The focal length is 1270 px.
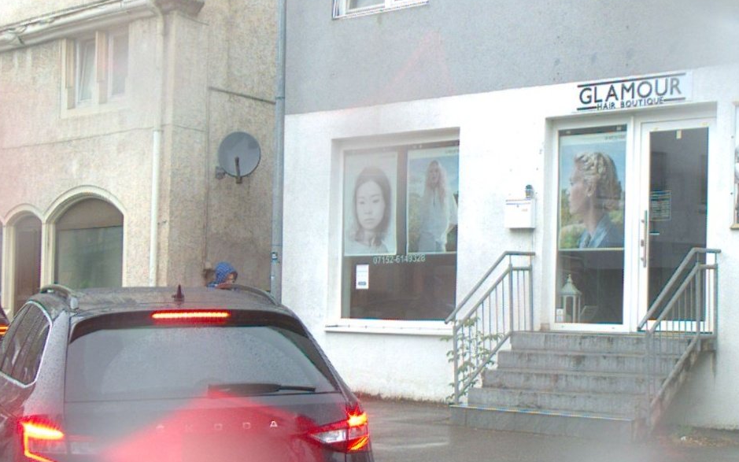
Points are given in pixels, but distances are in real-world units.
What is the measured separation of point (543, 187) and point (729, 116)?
7.76ft

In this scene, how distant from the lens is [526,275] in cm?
1486

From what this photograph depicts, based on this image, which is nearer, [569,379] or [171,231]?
[569,379]

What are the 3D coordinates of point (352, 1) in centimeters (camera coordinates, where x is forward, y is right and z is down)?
(1717, -22, -293)

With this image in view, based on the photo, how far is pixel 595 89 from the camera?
1440 cm

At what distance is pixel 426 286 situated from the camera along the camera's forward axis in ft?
60.7

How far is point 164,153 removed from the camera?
1937cm

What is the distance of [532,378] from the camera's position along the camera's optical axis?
13.4 metres

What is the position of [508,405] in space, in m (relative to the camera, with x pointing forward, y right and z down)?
(13.08, 1.44, 1.72)

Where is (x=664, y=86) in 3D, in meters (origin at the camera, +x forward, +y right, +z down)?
(13.84, 3.21, -1.49)

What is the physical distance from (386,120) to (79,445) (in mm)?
11487

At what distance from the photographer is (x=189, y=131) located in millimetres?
19487

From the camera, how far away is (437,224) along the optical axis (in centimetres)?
1601

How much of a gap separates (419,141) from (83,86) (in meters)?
7.64

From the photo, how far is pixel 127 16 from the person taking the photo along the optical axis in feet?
65.7

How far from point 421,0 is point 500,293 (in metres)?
3.89

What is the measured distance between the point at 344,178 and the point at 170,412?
11.8m

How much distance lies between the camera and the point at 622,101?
14114 mm

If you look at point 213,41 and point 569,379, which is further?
point 213,41

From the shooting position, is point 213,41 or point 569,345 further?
point 213,41

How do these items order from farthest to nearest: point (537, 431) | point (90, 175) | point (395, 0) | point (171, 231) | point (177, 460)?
point (90, 175) > point (171, 231) > point (395, 0) > point (537, 431) > point (177, 460)

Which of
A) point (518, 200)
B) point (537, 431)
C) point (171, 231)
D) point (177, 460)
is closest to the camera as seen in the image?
point (177, 460)

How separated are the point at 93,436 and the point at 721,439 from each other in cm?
825
